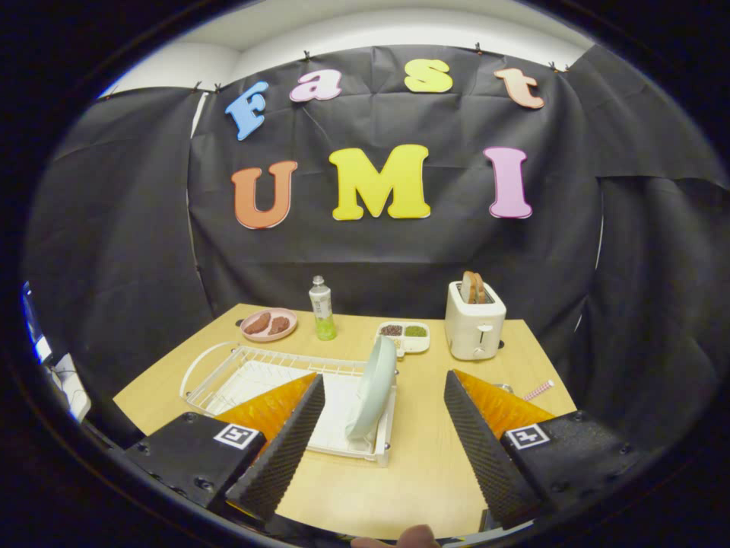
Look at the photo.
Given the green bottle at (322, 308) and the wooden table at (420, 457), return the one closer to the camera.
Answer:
The wooden table
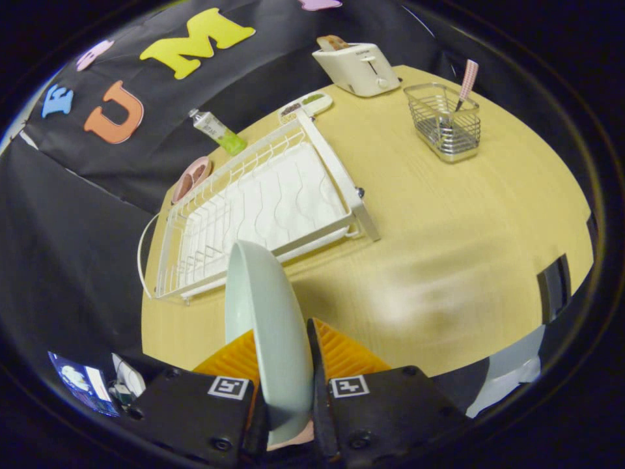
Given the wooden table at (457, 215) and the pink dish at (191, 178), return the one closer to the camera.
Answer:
The wooden table
